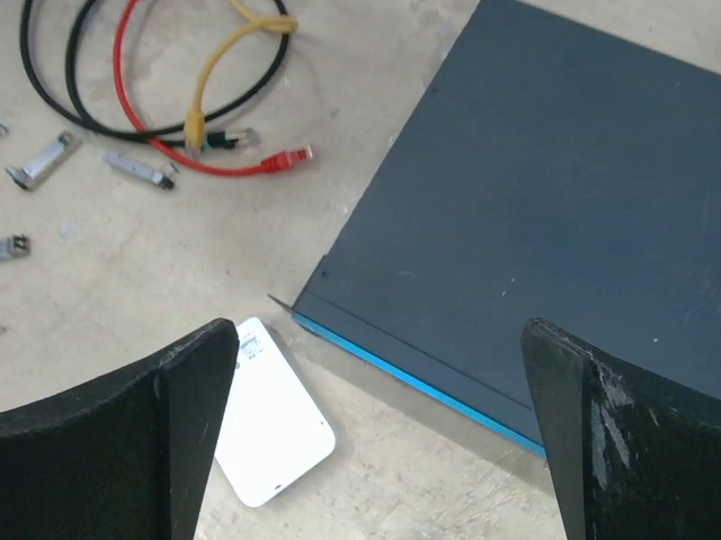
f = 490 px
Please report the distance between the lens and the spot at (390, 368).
29.4 cm
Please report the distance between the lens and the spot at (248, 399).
31.8 cm
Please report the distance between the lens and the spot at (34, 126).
42.9 cm
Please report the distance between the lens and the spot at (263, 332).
33.1 cm
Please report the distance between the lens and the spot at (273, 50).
42.8 cm
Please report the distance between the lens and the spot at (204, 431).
12.4 cm
